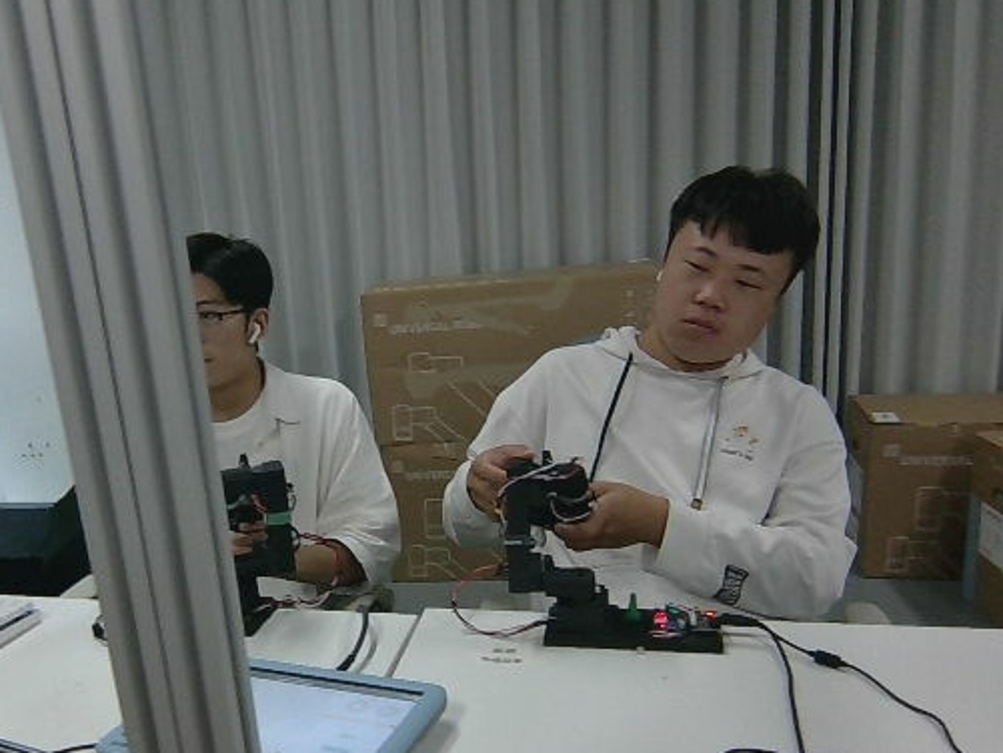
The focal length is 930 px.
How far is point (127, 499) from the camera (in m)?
0.42
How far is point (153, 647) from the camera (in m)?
0.44
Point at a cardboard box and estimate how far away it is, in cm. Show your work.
Location: (909, 439)
Opposite edges: (924, 395), (924, 577)
Apparent size = 577 - 395 = 182 px
Actual size: about 56.1 cm
Depth = focal length * actual size / apparent size = 930 * 56.1 / 182 = 286.7 cm
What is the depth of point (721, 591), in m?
1.29
